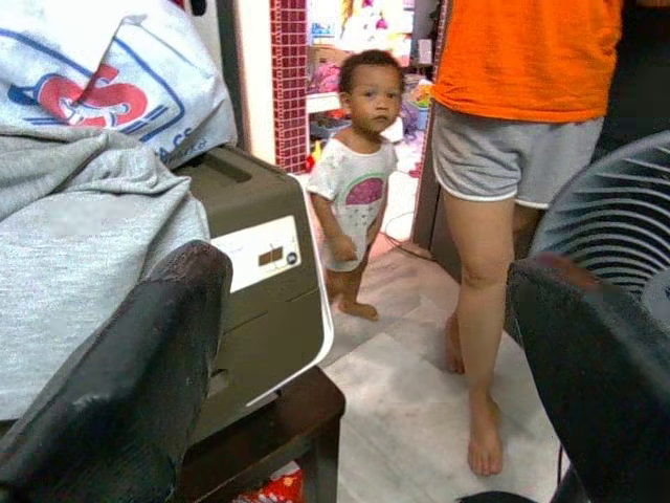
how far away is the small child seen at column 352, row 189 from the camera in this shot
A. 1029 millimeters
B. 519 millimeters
A. 1029 millimeters
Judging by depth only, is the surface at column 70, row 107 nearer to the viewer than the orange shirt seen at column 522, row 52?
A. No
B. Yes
B. Yes
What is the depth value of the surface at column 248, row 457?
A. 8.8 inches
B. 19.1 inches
B. 19.1 inches
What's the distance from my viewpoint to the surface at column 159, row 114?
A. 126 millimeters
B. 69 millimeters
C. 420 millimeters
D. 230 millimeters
C. 420 millimeters
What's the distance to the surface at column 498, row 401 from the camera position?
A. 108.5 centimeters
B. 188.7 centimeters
A. 108.5 centimeters
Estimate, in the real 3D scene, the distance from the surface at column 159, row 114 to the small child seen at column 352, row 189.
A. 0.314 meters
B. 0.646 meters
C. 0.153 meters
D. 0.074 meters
B. 0.646 meters
